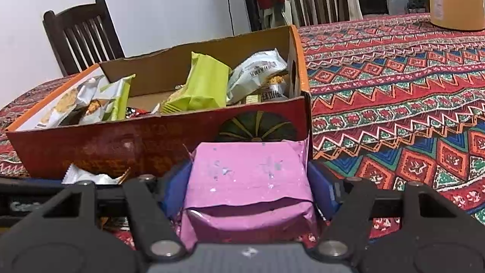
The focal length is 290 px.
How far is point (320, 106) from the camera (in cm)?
30.1
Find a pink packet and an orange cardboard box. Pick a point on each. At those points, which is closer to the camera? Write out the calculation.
Pink packet: pixel (248, 192), depth ~ 11.3 cm
Orange cardboard box: pixel (148, 143), depth ~ 20.1 cm
Comparison: 11.3 < 20.1
Closer to the camera: pink packet
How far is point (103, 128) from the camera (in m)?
0.20
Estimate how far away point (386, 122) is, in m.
0.25
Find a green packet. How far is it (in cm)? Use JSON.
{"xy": [204, 91], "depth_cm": 23.0}
